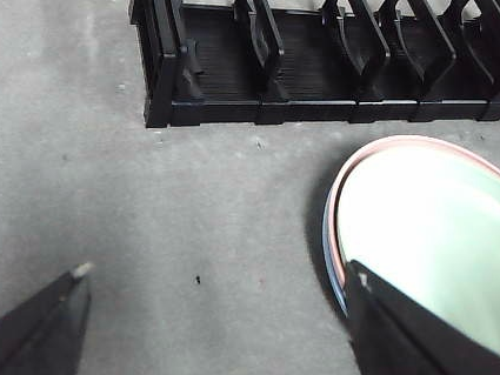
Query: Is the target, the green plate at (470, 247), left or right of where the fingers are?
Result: right
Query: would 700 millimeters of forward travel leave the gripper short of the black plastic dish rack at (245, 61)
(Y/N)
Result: N.
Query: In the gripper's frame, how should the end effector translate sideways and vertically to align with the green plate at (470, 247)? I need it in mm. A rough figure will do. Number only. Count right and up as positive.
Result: 190, -140
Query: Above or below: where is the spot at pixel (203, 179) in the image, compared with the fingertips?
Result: Above.
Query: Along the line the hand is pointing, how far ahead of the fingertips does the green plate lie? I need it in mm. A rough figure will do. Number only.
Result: 251
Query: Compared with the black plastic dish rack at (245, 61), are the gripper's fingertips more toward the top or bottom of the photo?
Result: Bottom.
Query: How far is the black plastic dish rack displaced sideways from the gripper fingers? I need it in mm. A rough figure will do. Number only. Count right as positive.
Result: 22
